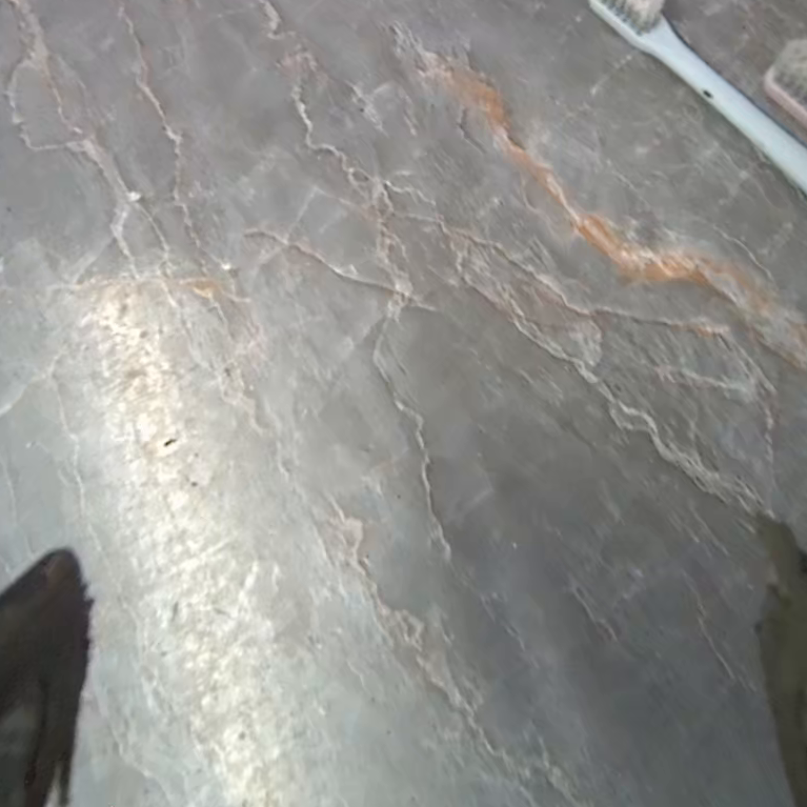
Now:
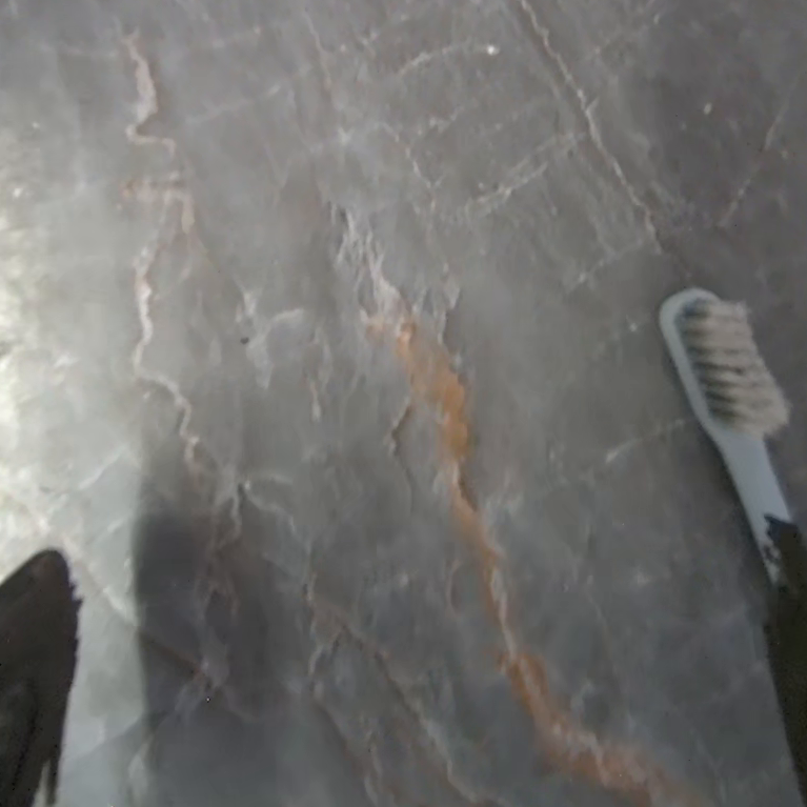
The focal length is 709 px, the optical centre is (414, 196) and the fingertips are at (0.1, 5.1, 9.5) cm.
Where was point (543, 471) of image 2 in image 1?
[555, 113]
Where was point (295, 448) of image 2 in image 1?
[408, 154]
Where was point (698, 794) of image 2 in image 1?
[737, 264]
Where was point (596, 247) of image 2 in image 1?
out of view
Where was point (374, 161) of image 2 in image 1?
out of view
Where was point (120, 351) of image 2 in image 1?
[298, 141]
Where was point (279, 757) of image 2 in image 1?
[458, 324]
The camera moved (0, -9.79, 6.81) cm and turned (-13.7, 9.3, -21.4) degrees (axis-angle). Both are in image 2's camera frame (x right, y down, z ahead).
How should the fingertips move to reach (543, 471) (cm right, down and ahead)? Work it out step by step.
In image 1: (555, 113)
Lens distortion: small
Corrected for the turn = (555, 113) rotated by (13.7, -9.3, 21.4) degrees = (497, -21)
Shift in y = -21 − 471 = -492 px
Pixels from centre = -21 − 196 = -217 px
Depth = (focal length × move down − pixels from centre × move ahead) / shift = (709 × (-9.79) − (-217) × 6.81) / (-492) = (-6941.11 − (-1477.77)) / (-492) = -5463.34 / (-492) = 11.1 cm
Right of the camera ≈ 2.0 cm
Down from the camera ≈ 4.0 cm
From the fingertips = (right, down, depth) − fingertips = (2.0, 4.0, 11.1) − (0.1, 5.1, 9.5) = (1.9, -1.1, 1.6) cm
Between the fingers? no
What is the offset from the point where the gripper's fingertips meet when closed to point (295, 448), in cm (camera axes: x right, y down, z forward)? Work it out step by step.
In image 1: (408, 154)
Lens distortion: small
Corrected for the turn = (408, 154) rotated by (13.7, -9.3, 21.4) degrees = (341, -41)
Shift in y = -41 − 448 = -489 px
Pixels from centre = -41 − 196 = -237 px
Depth = (focal length × move down − pixels from centre × move ahead) / shift = (709 × (-9.79) − (-237) × 6.81) / (-489) = (-6941.11 − (-1613.97)) / (-489) = -5327.14 / (-489) = 10.9 cm
Right of the camera ≈ -1.8 cm
Down from the camera ≈ 3.6 cm
From the fingertips = (right, down, depth) − fingertips = (-1.8, 3.6, 10.9) − (0.1, 5.1, 9.5) = (-1.9, -1.5, 1.4) cm
Between the fingers? no
